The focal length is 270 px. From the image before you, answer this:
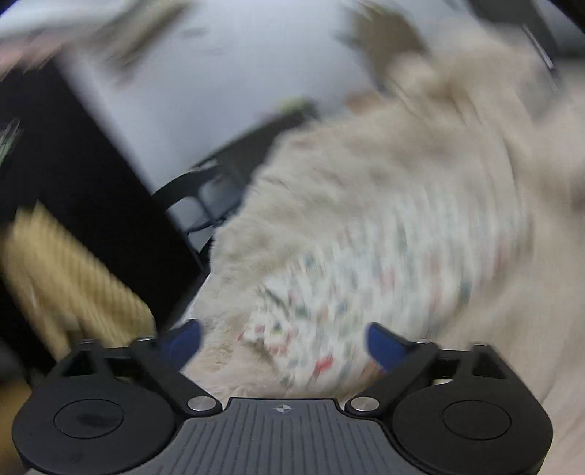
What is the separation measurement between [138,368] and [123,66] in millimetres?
2867

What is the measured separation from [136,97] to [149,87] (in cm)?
15.2

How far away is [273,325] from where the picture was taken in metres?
0.32

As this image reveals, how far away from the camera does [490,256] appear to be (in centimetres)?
20.7

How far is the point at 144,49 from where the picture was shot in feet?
5.50

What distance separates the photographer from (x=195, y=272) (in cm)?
168.1

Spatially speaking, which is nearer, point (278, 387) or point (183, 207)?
point (278, 387)

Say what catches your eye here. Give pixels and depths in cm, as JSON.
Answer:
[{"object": "fleece blanket", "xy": [457, 154], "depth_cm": 37.5}, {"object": "printed garment", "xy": [384, 278], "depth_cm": 30.0}]

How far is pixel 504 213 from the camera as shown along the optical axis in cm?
23.6

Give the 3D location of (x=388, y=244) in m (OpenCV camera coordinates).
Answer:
(0.139, -0.021, 0.342)

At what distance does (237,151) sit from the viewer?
208.1cm

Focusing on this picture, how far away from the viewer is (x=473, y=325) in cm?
17.9

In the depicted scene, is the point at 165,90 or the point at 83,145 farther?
the point at 165,90

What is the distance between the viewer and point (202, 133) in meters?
2.15

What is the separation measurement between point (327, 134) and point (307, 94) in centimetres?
101.9

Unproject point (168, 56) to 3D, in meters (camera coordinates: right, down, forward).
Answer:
(-0.984, -1.760, 1.725)

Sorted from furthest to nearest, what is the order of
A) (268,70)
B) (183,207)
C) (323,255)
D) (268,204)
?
(183,207)
(268,70)
(268,204)
(323,255)

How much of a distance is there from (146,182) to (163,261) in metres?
0.61
